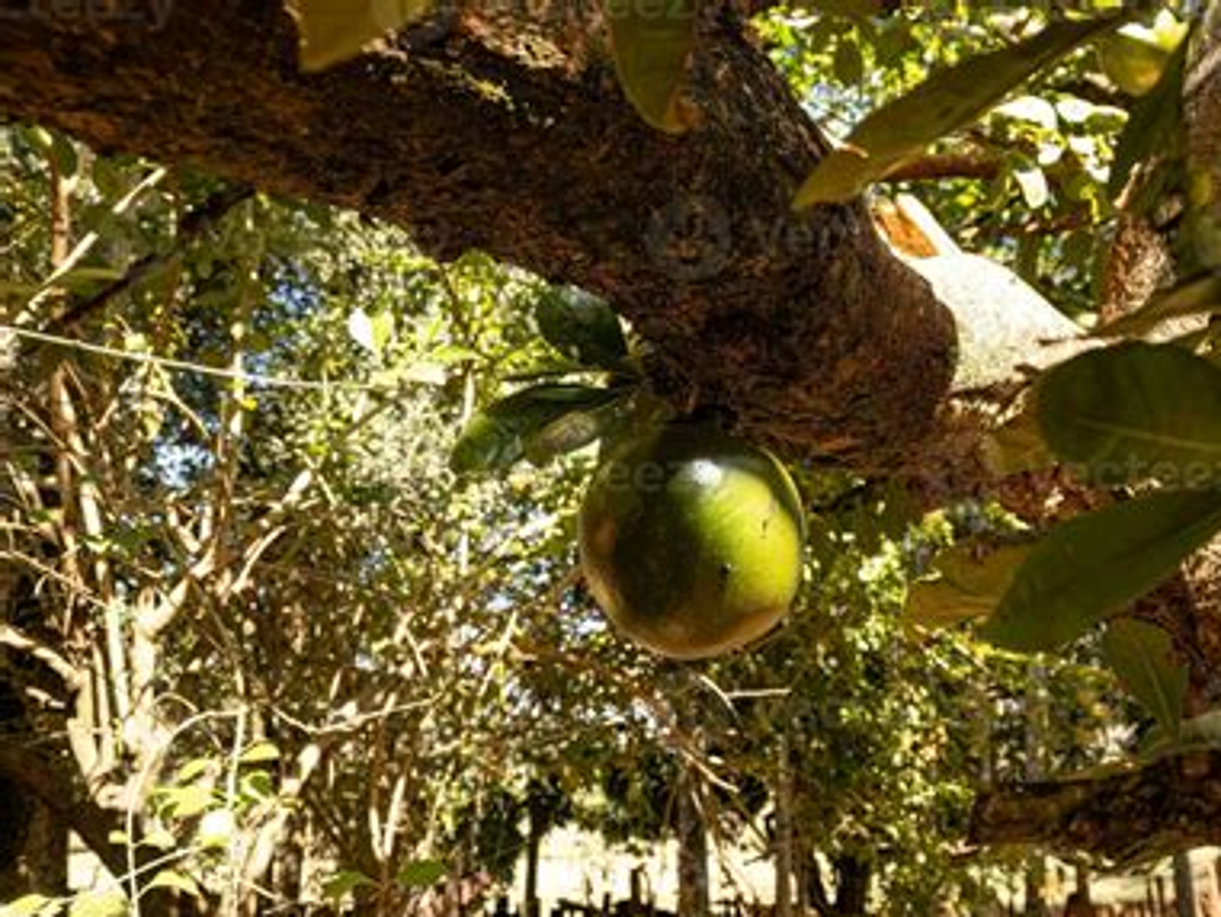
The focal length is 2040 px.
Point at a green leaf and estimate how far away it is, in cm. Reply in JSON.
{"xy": [940, 110], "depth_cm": 100.9}
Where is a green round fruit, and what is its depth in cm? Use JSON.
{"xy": [693, 540], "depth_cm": 143.6}
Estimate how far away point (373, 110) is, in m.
1.14
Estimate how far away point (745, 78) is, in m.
1.32
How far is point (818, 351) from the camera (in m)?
1.42
